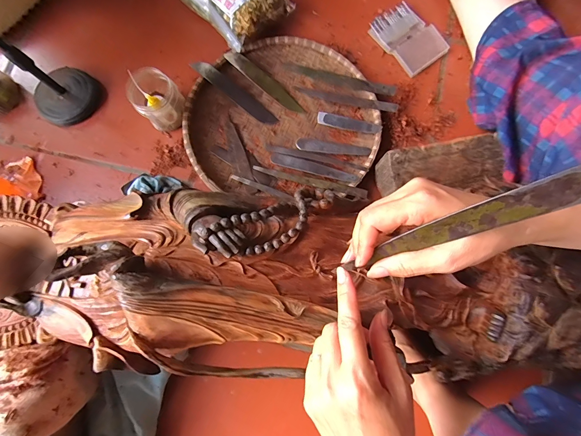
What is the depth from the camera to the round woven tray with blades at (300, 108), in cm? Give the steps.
Edges: (184, 106), (394, 106)
True size across the view: about 37.9 cm
Size in pixels = 394 - 184 = 210 px
Focal length: about 300 px
Depth = focal length * true size / size in pixels = 300 * 37.9 / 210 = 54.1 cm
